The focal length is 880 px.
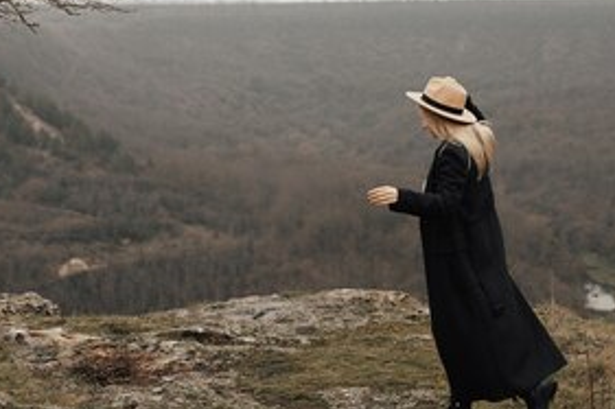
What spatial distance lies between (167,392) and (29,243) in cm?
7136

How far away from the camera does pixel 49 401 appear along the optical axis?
615 cm

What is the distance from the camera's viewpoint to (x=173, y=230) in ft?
269

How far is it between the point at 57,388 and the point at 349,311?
12.0 feet

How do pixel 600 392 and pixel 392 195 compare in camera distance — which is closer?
pixel 392 195

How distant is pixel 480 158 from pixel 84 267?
67357 mm

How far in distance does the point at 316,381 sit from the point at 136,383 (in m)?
1.34

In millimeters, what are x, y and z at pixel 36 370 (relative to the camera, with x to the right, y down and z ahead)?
(-2007, 1242, 7162)

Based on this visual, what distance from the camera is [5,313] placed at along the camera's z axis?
985 centimetres

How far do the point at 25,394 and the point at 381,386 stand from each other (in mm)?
2528

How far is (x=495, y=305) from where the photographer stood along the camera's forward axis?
5.50m

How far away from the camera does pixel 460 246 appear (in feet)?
18.2

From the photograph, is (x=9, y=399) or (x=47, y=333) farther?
(x=47, y=333)

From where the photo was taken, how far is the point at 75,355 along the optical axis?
25.1 ft

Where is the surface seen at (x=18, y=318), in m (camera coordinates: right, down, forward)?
(-2.83, 1.12, 9.47)

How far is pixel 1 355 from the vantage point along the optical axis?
7.48 m

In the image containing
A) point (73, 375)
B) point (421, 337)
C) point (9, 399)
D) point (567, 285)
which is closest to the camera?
point (9, 399)

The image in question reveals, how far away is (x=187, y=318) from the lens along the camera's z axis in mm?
9571

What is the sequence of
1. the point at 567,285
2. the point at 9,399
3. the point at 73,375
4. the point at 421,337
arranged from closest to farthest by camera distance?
the point at 9,399 → the point at 73,375 → the point at 421,337 → the point at 567,285

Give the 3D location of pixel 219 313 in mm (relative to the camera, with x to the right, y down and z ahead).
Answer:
(-918, 1186, 9984)

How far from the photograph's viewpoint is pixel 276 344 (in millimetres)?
8400

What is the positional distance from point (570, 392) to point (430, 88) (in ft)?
8.63

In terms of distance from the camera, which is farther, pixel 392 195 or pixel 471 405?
pixel 471 405
